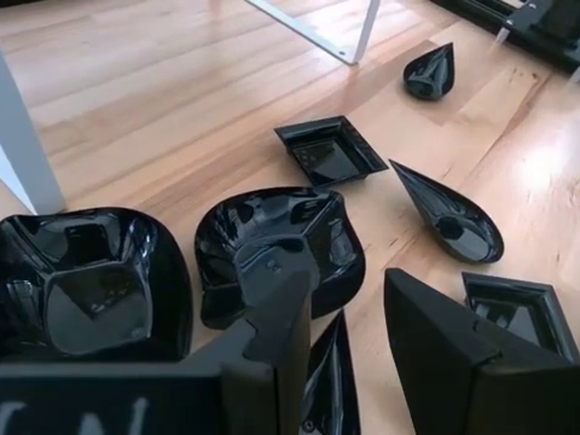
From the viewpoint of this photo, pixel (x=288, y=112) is 0.330 m away.
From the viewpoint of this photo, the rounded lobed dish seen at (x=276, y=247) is 0.226 m away.
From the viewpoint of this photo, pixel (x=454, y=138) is 0.349 m away.
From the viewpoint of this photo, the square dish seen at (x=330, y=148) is 0.297 m away.
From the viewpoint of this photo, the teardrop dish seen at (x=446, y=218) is 0.260 m away.
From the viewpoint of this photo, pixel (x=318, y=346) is 0.185 m away.
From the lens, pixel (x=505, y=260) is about 0.265 m away.
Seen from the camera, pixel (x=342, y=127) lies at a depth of 0.304 m.
